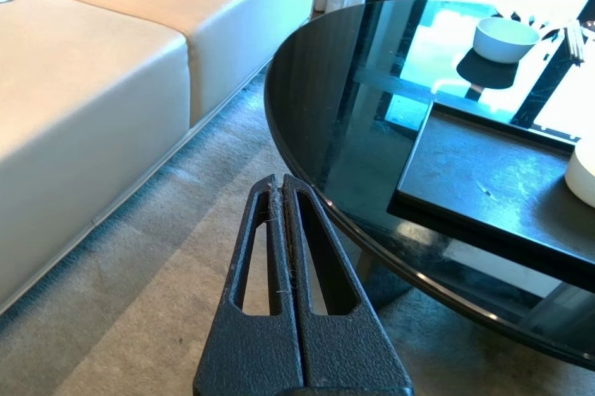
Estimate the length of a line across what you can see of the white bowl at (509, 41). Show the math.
True span ≈ 10.6 cm
Opposite edges: (475, 33), (531, 47)
Apparent span = √((531 - 475)² + (47 - 33)²) = 58 px
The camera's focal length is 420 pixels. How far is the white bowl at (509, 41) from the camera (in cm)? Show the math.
Distance = focal length × true span / apparent span = 420 × 10.6 / 58 = 76.8 cm
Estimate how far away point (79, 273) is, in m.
0.971
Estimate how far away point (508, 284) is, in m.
0.465
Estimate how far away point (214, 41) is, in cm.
104.2
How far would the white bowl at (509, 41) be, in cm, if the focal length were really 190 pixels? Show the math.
Distance = focal length × true span / apparent span = 190 × 10.6 / 58 = 34.7 cm
